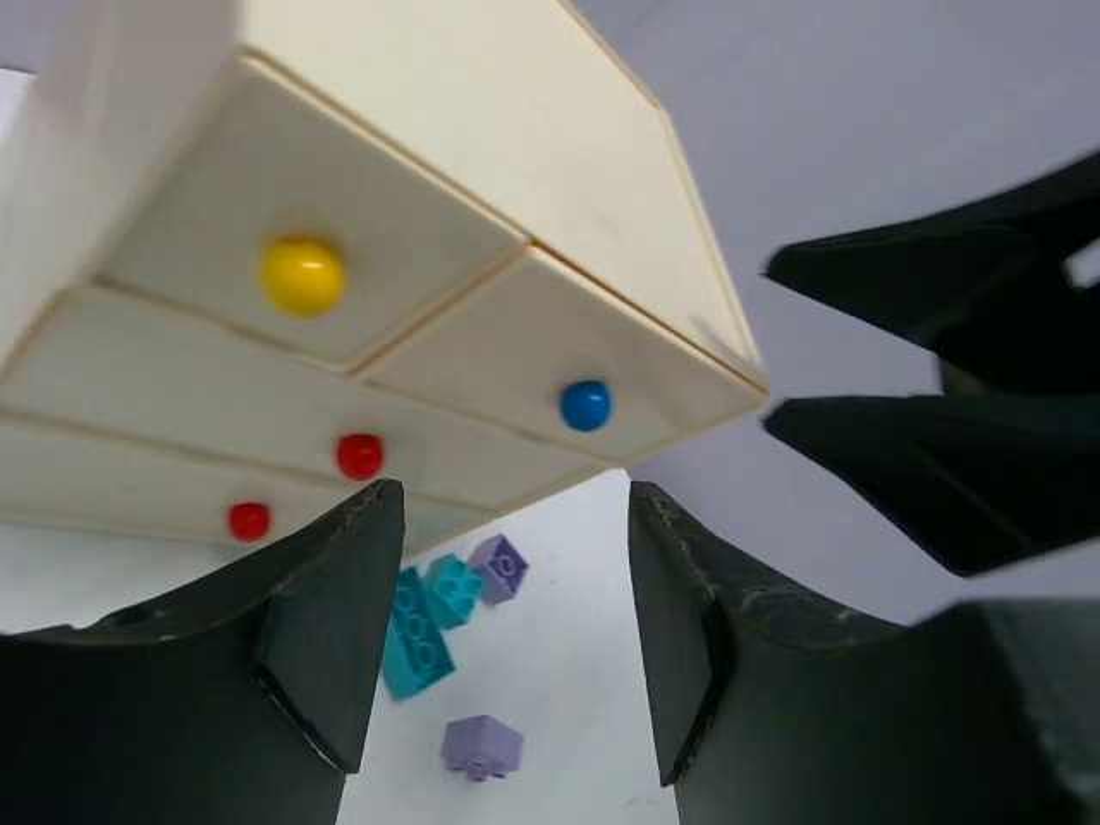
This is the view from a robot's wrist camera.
the yellow knob distance from viewpoint (inches): 6
